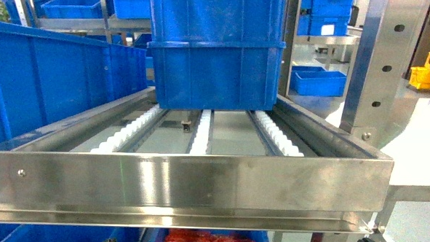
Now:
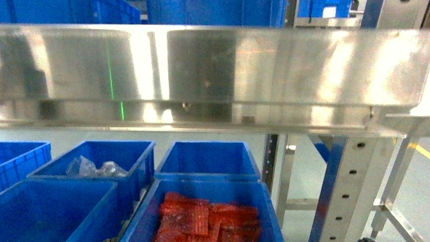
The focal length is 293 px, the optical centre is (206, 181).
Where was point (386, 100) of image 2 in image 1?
[355, 208]
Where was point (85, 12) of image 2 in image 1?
[97, 68]
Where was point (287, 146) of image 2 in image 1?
hidden
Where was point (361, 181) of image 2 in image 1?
[345, 239]
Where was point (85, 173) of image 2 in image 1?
hidden
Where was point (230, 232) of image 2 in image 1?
out of view
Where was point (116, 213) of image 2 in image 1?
out of view
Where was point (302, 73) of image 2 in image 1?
[285, 189]
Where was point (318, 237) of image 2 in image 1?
out of view
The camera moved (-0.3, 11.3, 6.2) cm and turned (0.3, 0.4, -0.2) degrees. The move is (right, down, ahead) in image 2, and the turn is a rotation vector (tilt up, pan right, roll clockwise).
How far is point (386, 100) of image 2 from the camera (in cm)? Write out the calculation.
Match in image 1: (355, 208)
Lens distortion: small
With the camera's turn undone = (355, 208) rotated by (-0.3, -0.4, 0.2) degrees = (352, 210)
Parallax in y = 210 - 100 = 110 px
Pixels from centre = 210 - 181 = 29 px
Depth = (focal length * move down - pixels from centre * move ahead) / parallax = (293 * 11.3 - 29 * 6.2) / 110 = (3310.9 - 179.8) / 110 = 3131.1 / 110 = 28.5 cm
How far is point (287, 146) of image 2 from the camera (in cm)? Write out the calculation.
Match in image 1: hidden, so can't triangulate
Depth ≈ 113.6 cm
